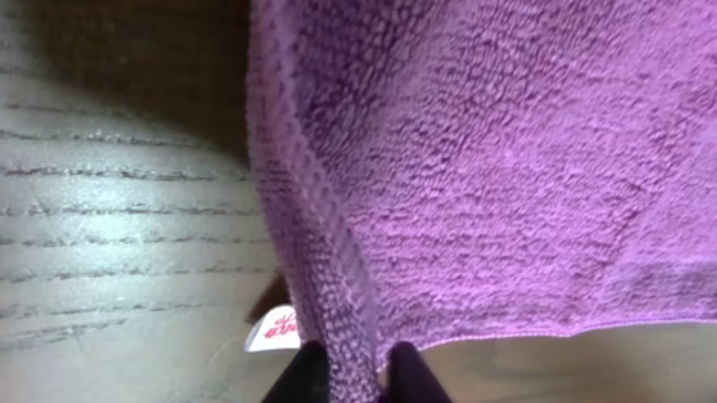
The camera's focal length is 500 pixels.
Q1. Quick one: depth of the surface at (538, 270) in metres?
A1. Around 0.155 meters

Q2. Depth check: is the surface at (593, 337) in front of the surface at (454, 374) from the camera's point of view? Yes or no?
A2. No

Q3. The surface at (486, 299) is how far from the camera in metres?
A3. Around 0.154 meters

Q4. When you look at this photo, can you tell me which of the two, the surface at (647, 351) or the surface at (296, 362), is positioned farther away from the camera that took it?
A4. The surface at (647, 351)

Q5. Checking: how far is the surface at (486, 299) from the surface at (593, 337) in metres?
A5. Around 0.091 meters

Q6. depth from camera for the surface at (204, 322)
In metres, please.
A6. Around 0.122 meters

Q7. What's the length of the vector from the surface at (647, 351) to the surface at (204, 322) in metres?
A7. Around 0.226 meters

